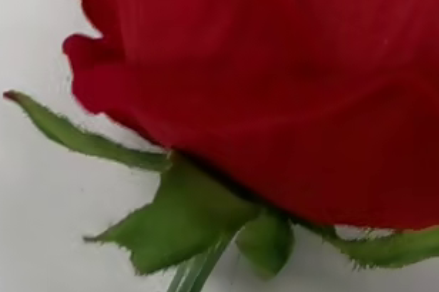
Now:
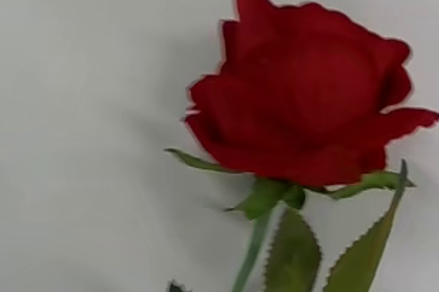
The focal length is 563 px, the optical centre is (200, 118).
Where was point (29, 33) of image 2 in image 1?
out of view
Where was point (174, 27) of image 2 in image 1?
out of view
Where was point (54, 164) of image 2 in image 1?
out of view
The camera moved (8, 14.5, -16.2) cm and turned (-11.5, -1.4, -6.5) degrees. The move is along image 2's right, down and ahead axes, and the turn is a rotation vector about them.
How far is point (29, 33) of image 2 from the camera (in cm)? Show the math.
Same point in image 1: out of view, so can't triangulate
Estimated depth: about 27.5 cm
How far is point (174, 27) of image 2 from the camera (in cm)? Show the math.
Same point in image 1: out of view, so can't triangulate
Estimated depth: about 26.1 cm
